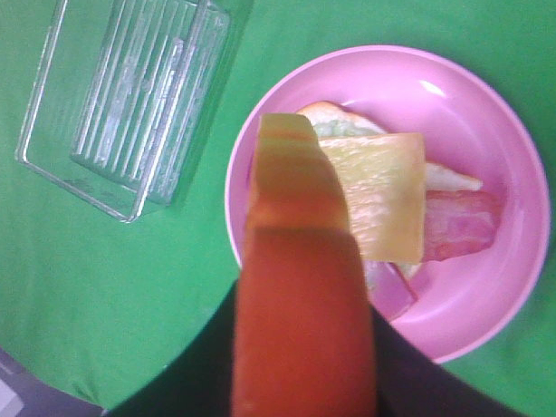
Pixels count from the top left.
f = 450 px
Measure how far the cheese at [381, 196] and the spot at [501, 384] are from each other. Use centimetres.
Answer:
Around 14.5cm.
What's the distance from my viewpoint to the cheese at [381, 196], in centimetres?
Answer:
Around 29.4cm.
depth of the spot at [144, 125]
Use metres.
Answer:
Around 0.390m.
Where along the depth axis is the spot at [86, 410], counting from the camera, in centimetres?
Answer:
Around 45.4cm.
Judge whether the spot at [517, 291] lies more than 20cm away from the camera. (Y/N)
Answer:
Y.
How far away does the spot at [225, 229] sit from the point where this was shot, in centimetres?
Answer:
Around 36.9cm.
